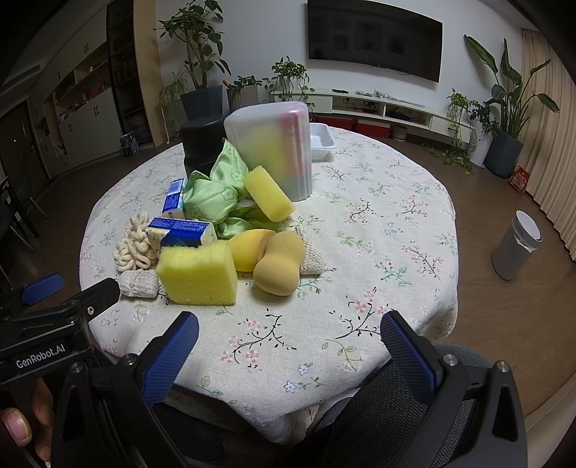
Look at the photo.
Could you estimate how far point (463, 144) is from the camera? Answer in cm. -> That's 157.6 cm.
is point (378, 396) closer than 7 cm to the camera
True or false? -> False.
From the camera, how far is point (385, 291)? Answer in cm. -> Looks like 19.5 cm.
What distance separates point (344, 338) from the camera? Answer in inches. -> Point (344, 338) sits about 6.5 in away.
